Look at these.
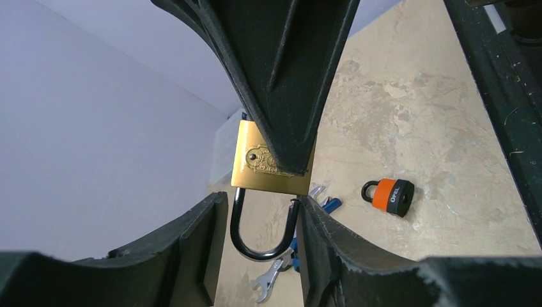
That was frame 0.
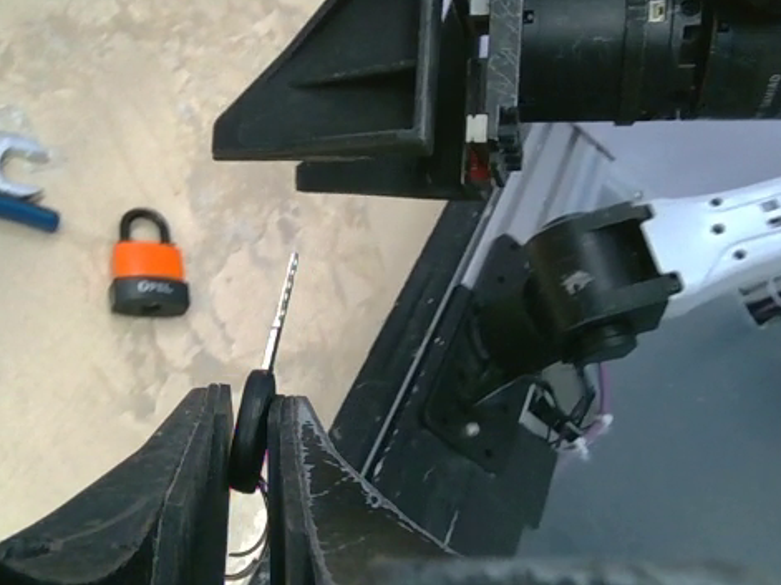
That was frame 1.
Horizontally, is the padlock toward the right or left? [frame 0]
right

